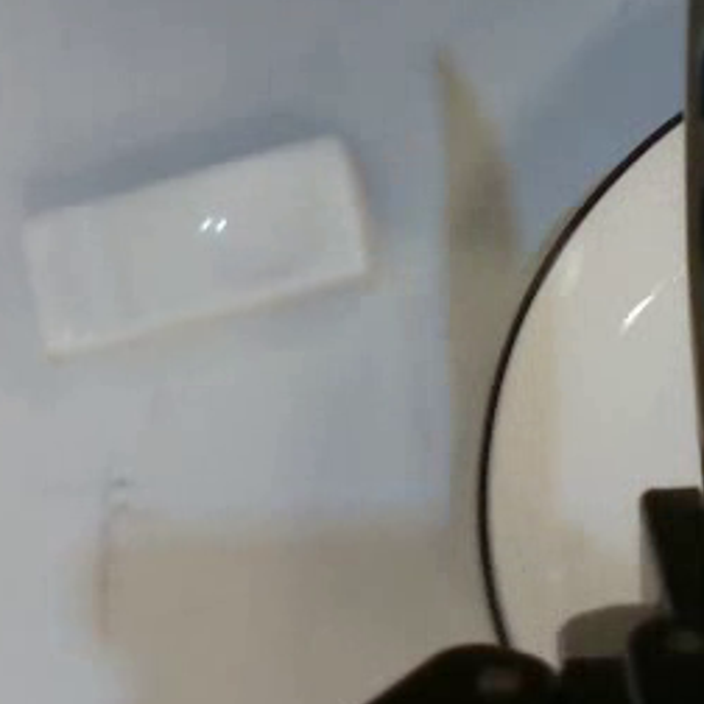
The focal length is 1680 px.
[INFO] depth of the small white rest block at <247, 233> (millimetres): 357
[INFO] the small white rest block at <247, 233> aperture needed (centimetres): 3.1
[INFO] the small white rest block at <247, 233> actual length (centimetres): 7.3
